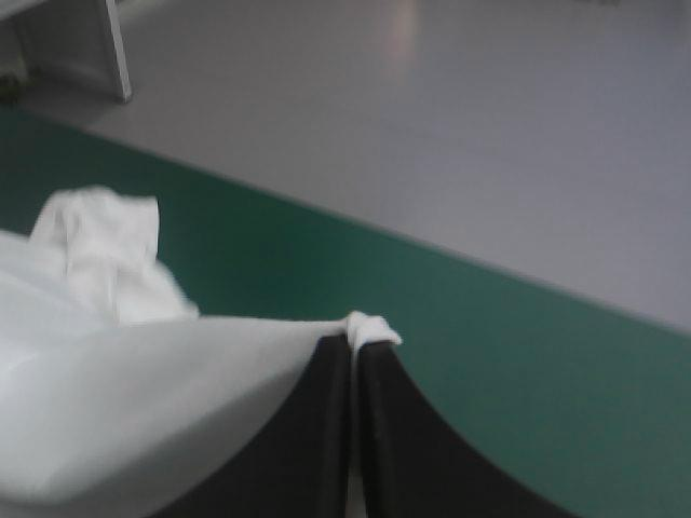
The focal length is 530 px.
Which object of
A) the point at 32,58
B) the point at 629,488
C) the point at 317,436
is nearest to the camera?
the point at 317,436

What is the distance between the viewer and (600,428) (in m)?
0.569

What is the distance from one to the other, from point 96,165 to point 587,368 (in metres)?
0.731

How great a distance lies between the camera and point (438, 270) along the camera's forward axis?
0.718 m

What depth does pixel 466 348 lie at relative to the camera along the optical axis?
0.628m

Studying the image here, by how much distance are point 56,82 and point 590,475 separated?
98.75 inches

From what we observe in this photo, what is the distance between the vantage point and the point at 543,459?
53.8 centimetres

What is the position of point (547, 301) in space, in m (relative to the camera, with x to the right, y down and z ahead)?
(0.265, 0.088, 0.697)

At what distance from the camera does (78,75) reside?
2378 millimetres

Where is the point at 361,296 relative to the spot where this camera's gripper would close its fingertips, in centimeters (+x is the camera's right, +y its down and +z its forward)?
(2.0, 4.6, 54.8)

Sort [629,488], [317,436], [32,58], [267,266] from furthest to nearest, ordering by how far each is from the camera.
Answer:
[32,58] → [267,266] → [629,488] → [317,436]

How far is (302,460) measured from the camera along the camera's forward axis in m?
0.072

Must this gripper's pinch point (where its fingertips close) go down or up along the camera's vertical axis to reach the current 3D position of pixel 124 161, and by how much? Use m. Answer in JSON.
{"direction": "up", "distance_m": 0.145}

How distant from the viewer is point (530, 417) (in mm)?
571

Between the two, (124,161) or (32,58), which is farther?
(32,58)

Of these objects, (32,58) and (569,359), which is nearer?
(569,359)

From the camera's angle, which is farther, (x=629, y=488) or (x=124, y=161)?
(x=124, y=161)

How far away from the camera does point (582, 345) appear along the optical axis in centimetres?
64.9

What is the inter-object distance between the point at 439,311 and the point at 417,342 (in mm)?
60

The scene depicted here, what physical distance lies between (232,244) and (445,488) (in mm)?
670

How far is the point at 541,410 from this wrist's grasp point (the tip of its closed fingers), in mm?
525

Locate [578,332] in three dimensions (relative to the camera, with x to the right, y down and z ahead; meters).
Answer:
(0.288, 0.122, 0.662)

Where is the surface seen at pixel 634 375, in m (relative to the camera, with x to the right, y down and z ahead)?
(0.336, 0.163, 0.624)

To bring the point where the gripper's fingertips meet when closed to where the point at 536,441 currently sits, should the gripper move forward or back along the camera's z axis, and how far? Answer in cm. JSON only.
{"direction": "forward", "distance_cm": 42.8}

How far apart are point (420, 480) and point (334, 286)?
2.011 ft

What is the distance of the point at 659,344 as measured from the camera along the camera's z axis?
0.662 m

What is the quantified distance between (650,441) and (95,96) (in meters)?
2.372
